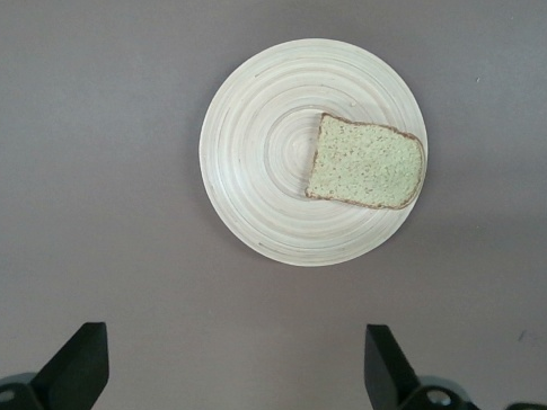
(1) Is a finger opening of 6cm too small for the bread?
Solution: Yes
(2) In this image, would the bread be right or left of the plate at 258,132?
Solution: right
